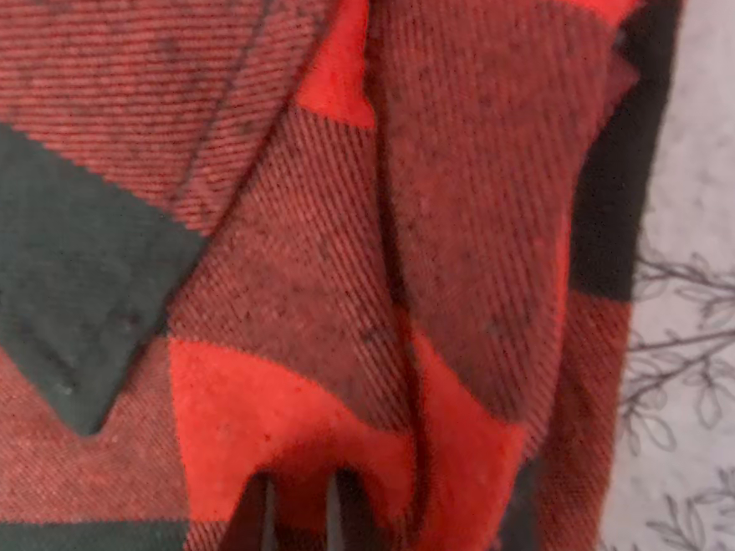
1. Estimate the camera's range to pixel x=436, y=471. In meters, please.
0.085
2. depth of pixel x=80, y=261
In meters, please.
0.079
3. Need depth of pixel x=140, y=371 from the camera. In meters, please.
0.086
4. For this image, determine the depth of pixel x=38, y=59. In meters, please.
0.066
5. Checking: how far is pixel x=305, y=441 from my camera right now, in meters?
0.087
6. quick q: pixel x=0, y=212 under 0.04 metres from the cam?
No.
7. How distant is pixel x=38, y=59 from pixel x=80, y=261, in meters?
0.028
